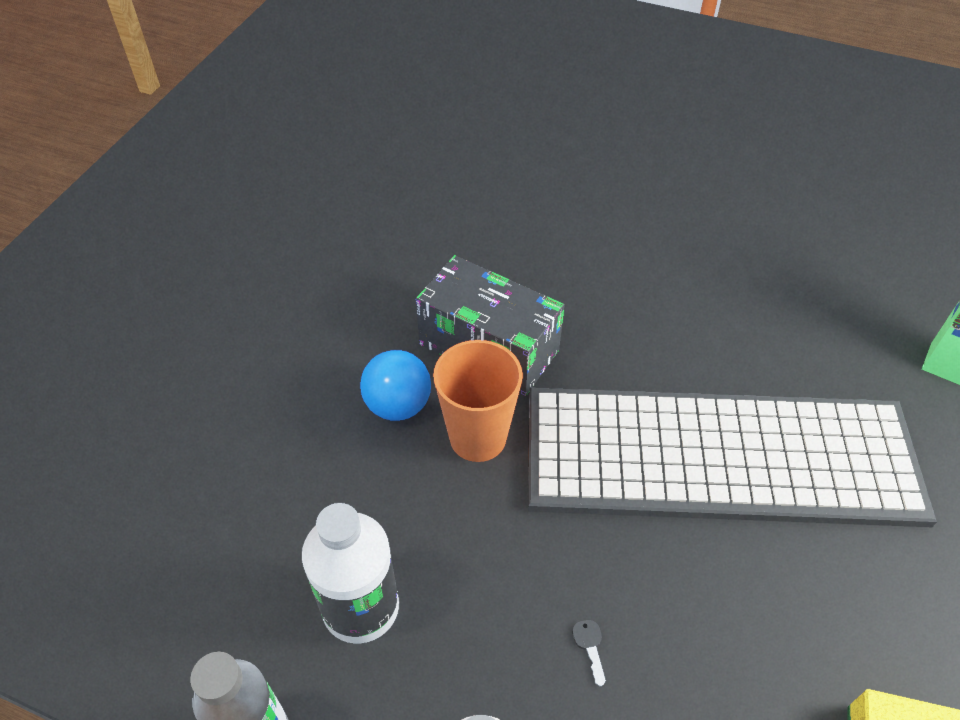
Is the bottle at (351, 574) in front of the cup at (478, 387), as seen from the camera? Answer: Yes
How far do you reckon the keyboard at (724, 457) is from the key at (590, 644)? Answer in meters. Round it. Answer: Approximately 0.22 metres
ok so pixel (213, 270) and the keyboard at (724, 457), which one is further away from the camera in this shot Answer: Pixel (213, 270)
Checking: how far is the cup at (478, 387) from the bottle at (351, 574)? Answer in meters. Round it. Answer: Approximately 0.25 metres
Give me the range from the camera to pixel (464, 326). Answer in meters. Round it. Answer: Approximately 0.83 metres
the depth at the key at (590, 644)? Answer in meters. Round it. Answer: Approximately 0.70 metres
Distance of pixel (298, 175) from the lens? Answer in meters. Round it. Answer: Approximately 1.06 metres
